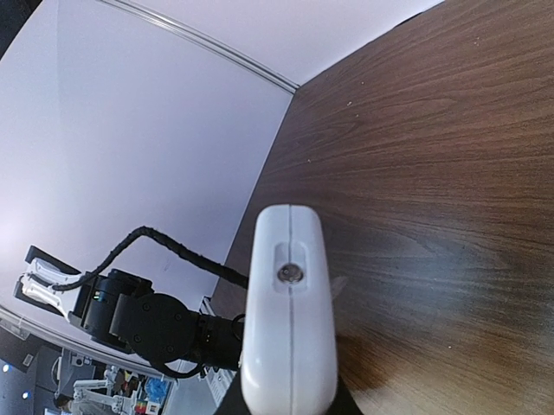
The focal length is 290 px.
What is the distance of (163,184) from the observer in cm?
78.5

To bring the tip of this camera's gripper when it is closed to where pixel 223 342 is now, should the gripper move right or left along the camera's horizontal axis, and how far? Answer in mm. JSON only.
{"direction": "left", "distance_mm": 59}

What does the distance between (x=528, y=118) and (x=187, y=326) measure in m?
0.357

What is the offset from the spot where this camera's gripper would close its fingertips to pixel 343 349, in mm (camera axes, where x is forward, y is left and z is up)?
(213, -70, -111)

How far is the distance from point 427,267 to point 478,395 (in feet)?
0.434

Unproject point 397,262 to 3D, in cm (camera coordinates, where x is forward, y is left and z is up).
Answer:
(29.3, -12.4, -6.1)

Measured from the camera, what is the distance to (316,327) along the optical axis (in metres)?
0.049

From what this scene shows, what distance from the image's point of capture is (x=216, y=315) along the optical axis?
69.8 centimetres

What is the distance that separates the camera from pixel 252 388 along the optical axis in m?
0.043

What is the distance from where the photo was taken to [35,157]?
24.71 inches

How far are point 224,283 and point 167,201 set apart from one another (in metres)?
0.279

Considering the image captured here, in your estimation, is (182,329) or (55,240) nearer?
(182,329)

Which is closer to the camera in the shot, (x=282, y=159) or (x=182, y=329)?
(x=182, y=329)

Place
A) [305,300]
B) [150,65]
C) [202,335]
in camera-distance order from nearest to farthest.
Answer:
[305,300] < [202,335] < [150,65]

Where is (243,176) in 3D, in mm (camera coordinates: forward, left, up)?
(871, 112, 86)

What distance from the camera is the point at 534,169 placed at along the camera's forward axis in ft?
0.607

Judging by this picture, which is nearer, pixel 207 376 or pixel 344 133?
pixel 344 133

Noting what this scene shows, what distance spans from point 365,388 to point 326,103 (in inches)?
22.17

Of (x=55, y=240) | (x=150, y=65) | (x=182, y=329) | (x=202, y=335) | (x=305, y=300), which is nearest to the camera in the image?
(x=305, y=300)

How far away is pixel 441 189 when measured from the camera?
0.275 m

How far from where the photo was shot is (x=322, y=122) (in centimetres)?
60.7

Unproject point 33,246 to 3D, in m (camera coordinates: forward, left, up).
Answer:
(0.368, 0.417, -0.069)

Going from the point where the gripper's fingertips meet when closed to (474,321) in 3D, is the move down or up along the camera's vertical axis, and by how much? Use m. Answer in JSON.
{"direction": "down", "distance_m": 0.039}

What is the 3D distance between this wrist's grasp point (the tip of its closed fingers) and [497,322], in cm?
18.7

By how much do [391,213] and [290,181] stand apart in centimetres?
32.6

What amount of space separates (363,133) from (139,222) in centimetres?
63.4

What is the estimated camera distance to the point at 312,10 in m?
0.585
